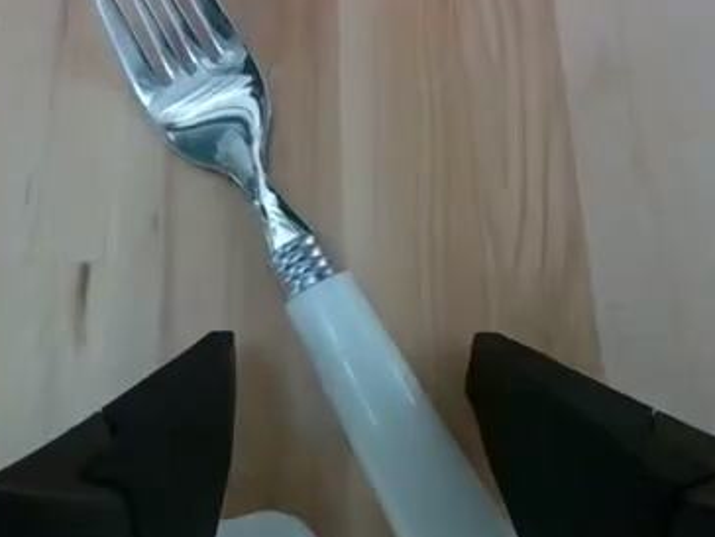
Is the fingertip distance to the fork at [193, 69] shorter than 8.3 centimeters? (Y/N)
Y
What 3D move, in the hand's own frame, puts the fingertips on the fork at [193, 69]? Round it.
3 centimeters left / 5 centimeters up / 3 centimeters forward
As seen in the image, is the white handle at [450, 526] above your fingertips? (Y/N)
N
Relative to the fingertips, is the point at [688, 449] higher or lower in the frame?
lower
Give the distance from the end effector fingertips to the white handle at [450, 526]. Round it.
3 centimeters
